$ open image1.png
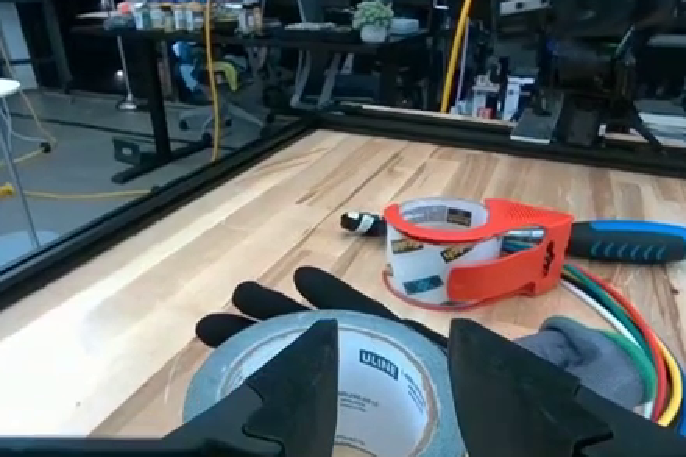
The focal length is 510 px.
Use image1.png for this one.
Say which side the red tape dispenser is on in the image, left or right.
Right.
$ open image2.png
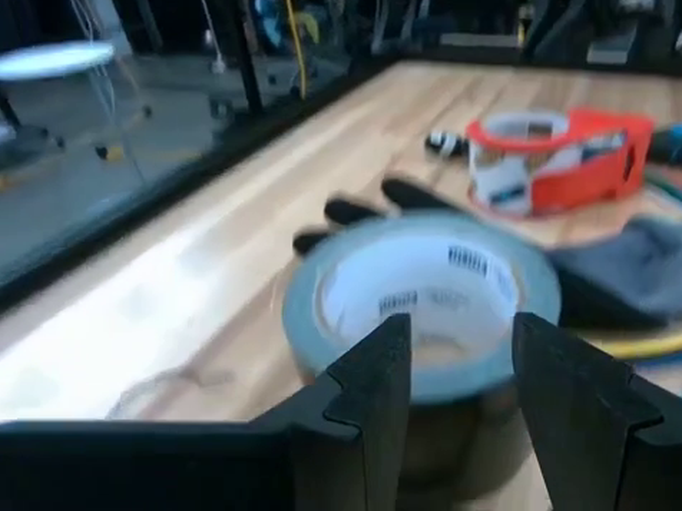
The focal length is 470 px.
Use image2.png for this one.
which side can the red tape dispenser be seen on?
Right.
